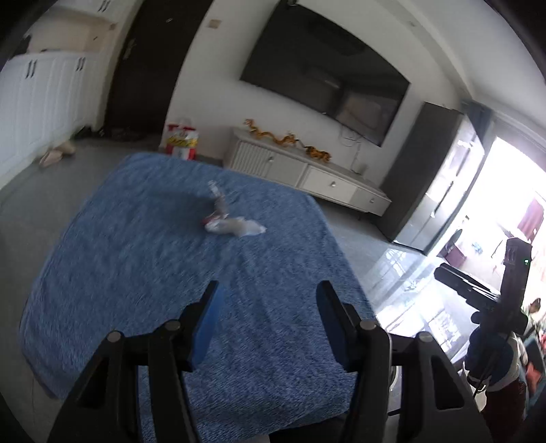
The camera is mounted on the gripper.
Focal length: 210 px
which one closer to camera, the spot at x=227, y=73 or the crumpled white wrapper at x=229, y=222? the crumpled white wrapper at x=229, y=222
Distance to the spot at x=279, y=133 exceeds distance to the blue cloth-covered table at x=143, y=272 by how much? 142.9cm
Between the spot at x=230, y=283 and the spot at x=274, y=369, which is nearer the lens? the spot at x=274, y=369
